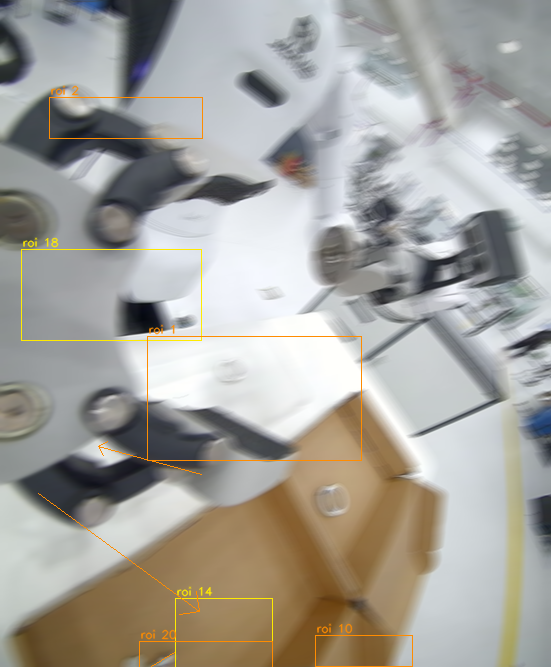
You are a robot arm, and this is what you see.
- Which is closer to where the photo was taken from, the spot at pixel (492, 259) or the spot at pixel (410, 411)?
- the spot at pixel (492, 259)
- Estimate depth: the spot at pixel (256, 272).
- 239.1 centimeters
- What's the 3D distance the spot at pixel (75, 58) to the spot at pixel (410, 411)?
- 481.0 centimeters
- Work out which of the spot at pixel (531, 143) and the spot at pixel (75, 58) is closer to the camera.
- the spot at pixel (75, 58)
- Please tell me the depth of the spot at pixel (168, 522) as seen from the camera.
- 30.0 centimeters
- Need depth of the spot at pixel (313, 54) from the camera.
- 31.0 centimeters
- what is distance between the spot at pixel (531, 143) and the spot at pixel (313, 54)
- 701.5 centimeters
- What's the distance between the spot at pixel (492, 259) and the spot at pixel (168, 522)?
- 46.6 centimeters
